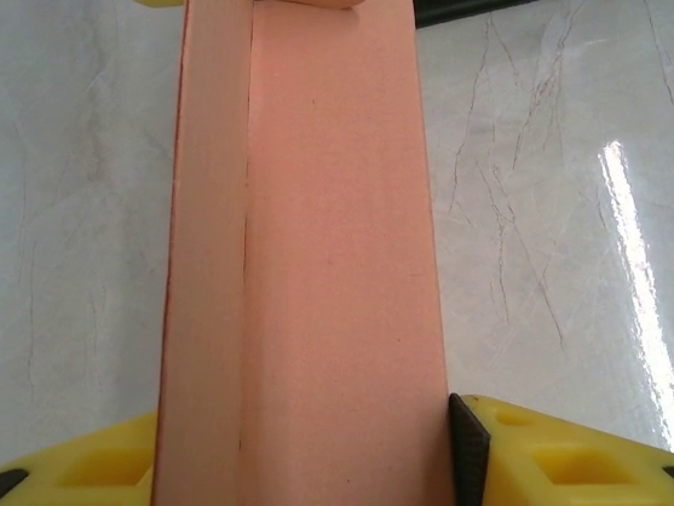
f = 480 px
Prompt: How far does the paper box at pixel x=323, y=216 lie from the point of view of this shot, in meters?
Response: 0.099 meters

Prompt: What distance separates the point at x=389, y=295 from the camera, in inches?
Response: 3.7 inches

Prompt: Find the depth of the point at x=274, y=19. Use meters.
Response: 0.110 meters

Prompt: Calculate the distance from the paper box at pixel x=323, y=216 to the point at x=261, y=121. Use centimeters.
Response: 2.6 centimeters

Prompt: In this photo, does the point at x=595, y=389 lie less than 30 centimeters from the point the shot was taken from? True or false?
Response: True

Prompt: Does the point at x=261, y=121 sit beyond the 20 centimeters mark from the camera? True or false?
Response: False

